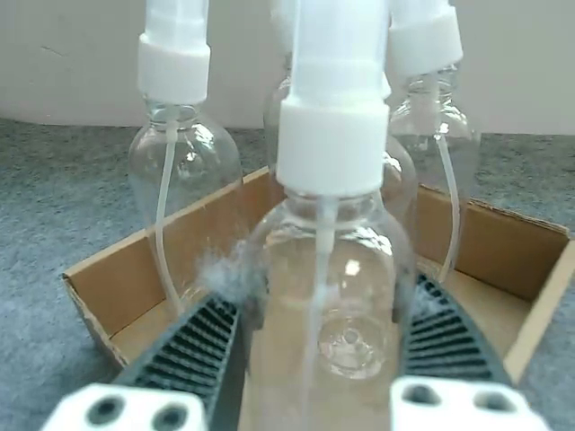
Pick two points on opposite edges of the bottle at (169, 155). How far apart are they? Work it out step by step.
True size ≈ 3.8 cm
Edge pixels: (129, 164), (234, 142)
Size in the image = √((234 − 129)² + (164 − 142)²) = 107 px
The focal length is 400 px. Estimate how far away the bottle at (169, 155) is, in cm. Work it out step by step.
Distance = focal length × true size / size in the image = 400 × 3.8 / 107 = 14.2 cm
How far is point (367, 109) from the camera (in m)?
0.08
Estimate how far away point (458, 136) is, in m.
0.15
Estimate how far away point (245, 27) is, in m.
0.34
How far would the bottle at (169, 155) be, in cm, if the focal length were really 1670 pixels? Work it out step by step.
Distance = focal length × true size / size in the image = 1670 × 3.8 / 107 = 59.3 cm
